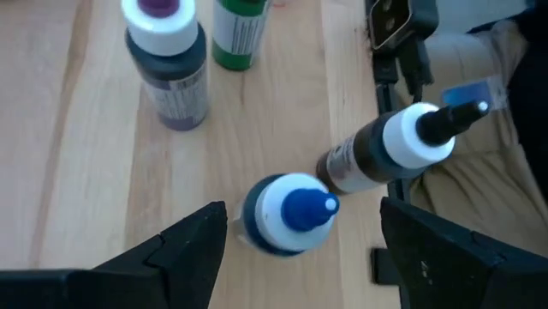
Q: Distance of the black-tipped bottle seen at column 390, row 149 from the lens in cm?
A: 12.7 centimetres.
Q: Identify whether the black-tipped bottle seen at column 390, row 149 is left or right of the gripper in the image.
A: Right.
Q: How far up or down in the gripper frame must the TCP shift to be aligned with the black-tipped bottle seen at column 390, row 149 in cm?
A: Up 1.5 centimetres.
Q: How far would my fingertips travel in a straight line to get to the blue-tipped bottle seen at column 287, row 211 in cm?
A: 1.8 centimetres.
